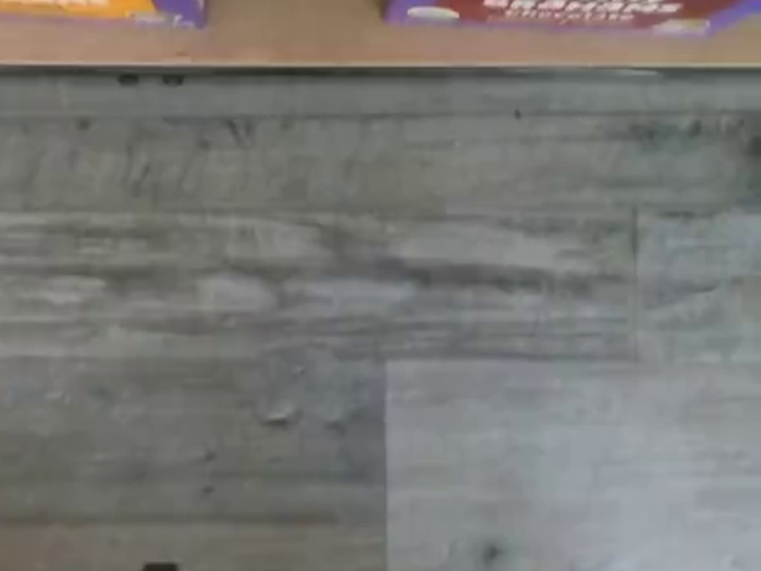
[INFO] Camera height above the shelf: 43 cm.
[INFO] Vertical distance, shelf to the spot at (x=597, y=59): 0 cm.
